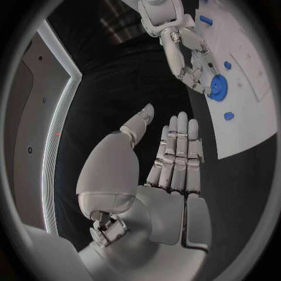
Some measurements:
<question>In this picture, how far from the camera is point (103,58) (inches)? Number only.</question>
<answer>44.3</answer>
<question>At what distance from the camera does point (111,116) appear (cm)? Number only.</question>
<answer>78.7</answer>
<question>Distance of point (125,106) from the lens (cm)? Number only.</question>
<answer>78.5</answer>
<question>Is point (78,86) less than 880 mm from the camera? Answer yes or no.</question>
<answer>No.</answer>
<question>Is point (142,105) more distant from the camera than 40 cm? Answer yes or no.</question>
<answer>Yes.</answer>
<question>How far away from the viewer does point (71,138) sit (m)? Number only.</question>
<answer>0.828</answer>
